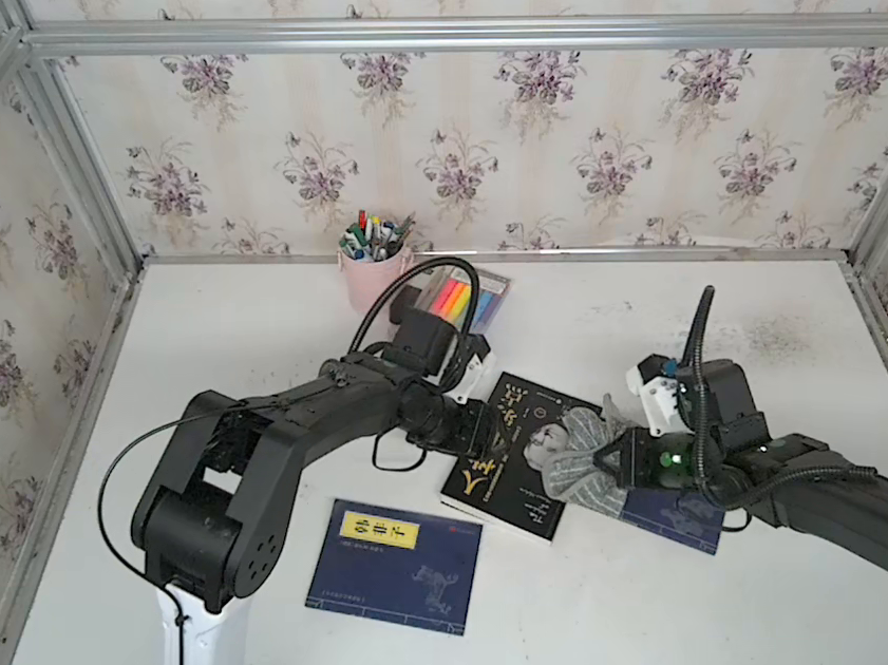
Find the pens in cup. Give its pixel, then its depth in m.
(370, 240), 1.123 m
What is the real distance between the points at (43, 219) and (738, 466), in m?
0.943
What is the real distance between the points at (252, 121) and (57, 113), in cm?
25.0
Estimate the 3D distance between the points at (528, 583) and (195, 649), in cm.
42.5
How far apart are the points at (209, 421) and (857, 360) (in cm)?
93.1
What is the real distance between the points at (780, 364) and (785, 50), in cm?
43.3
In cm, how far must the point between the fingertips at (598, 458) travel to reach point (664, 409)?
11.1
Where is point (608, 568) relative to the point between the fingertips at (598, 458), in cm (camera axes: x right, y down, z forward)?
1.2, 13.0, -0.1
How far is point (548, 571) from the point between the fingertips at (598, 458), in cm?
14.4
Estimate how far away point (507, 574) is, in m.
0.903
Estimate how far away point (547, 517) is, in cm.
93.6
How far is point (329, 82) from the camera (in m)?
1.063
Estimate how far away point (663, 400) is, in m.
0.850
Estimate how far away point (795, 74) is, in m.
1.064
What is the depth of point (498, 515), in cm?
93.6
